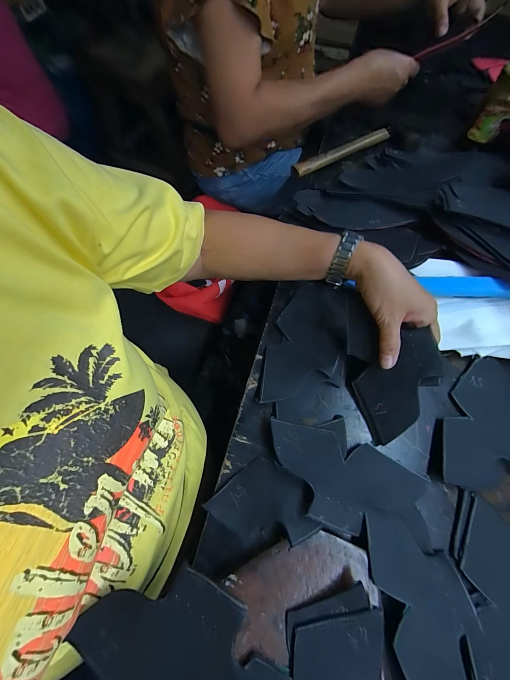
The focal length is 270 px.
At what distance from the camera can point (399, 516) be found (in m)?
0.27

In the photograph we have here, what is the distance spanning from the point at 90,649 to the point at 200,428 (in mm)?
203

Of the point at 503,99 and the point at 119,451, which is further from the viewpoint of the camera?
the point at 503,99

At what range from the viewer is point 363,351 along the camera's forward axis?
0.33 metres

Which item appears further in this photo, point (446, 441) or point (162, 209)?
point (446, 441)

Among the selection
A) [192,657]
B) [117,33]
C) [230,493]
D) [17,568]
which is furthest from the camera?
[117,33]

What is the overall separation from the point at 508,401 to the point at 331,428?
8.97 inches

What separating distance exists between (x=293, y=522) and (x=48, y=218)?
32.6 centimetres

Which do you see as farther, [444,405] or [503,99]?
[503,99]

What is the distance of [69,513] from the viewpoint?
0.17 metres

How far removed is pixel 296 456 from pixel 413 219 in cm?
40.4

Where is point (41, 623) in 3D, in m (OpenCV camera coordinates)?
(-0.125, 0.166, 0.155)

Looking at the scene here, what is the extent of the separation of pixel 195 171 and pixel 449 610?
2.885 ft

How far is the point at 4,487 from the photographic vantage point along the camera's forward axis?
5.63 inches

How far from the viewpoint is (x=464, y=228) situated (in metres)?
0.39

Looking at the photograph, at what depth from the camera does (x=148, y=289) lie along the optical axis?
1.036 feet

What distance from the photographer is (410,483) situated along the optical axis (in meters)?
0.28

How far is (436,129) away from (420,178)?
7.55 inches

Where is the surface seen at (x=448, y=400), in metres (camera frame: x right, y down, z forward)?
(0.244, 0.076, 0.334)

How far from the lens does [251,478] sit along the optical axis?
29.5cm

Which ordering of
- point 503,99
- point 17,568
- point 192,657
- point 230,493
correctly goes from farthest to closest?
1. point 503,99
2. point 230,493
3. point 192,657
4. point 17,568

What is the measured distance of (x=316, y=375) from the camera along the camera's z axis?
0.34 meters

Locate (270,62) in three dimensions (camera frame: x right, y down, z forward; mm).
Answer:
(28, -504, 482)
